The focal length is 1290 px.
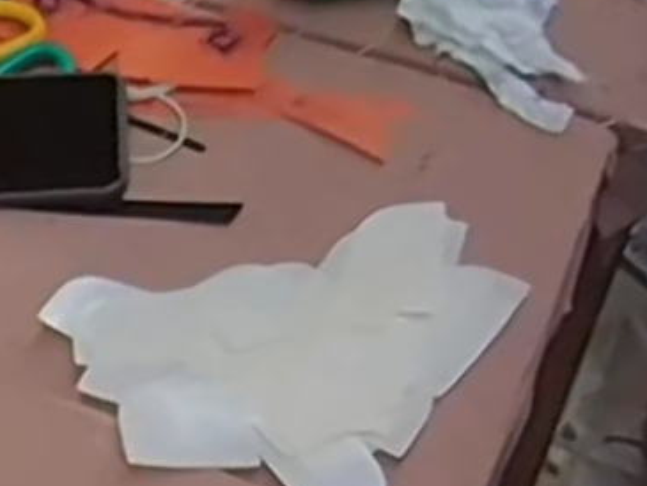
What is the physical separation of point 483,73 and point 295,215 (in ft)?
0.442

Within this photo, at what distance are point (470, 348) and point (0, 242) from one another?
0.238 m

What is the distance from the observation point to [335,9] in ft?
2.402

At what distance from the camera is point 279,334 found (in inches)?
23.70

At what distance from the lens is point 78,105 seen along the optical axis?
67.5cm

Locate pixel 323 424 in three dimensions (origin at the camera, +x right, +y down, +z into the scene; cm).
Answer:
(0.0, 8.0, 57.1)

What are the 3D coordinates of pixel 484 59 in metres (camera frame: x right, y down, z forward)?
(0.087, -0.100, 0.716)

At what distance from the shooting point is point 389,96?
714 mm

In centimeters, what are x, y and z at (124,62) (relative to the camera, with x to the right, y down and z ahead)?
(-11.0, -10.0, 71.2)

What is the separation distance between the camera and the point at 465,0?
0.731 metres

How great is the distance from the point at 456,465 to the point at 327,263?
0.118 meters

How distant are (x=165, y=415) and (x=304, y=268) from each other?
0.379 ft

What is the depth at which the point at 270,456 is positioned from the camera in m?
0.554

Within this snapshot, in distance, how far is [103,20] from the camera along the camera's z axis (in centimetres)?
73.1

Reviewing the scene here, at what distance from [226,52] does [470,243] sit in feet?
0.602

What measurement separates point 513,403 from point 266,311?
12.2 cm

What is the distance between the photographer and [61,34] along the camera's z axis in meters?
0.723

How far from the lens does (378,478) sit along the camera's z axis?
556 mm
